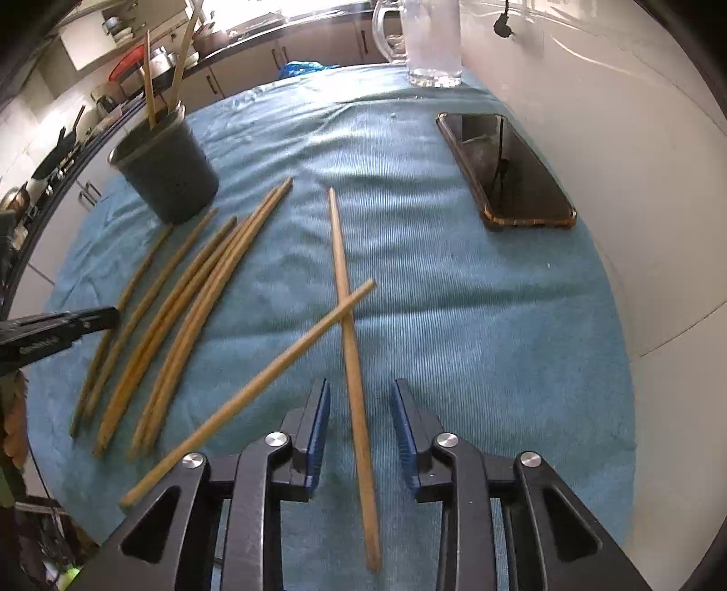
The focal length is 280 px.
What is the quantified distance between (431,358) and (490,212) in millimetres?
108

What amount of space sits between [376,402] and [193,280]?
15.6 centimetres

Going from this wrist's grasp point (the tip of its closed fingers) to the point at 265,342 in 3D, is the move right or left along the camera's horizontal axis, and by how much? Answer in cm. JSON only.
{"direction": "left", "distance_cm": 5.5}

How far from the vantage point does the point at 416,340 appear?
0.468 ft

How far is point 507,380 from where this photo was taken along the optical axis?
125mm

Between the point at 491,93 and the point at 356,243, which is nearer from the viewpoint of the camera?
the point at 356,243

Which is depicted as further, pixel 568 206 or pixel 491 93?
pixel 491 93

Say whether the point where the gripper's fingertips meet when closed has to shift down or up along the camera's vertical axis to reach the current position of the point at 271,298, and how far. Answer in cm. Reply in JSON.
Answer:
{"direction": "up", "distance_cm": 4.6}

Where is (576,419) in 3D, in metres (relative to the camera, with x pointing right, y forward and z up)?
(0.117, 0.108, -0.056)

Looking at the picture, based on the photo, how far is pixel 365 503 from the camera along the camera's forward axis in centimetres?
11.0

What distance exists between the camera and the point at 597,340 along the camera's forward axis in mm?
122

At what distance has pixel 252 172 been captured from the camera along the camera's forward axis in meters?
0.234

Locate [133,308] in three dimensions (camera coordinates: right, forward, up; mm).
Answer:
(-200, 190, 6)

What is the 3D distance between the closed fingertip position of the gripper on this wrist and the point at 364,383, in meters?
0.008

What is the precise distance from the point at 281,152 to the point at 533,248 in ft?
0.798

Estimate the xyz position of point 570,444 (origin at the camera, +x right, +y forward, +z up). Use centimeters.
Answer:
(11.1, 10.3, -6.8)

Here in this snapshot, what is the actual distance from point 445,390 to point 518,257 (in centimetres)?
9.7

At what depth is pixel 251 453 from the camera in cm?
7.1

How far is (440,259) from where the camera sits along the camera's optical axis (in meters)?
0.162

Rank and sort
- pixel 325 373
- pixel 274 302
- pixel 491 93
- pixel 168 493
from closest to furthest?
pixel 168 493 < pixel 325 373 < pixel 274 302 < pixel 491 93

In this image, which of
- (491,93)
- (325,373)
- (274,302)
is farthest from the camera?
(491,93)

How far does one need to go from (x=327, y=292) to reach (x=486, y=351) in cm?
9.6

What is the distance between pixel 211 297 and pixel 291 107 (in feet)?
0.972

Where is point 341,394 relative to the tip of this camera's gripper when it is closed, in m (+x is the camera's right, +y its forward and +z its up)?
(-0.010, 0.007, -0.004)

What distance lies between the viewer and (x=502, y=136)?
0.196 meters

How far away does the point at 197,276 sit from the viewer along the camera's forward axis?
0.598 ft

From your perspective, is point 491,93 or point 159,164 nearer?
point 159,164
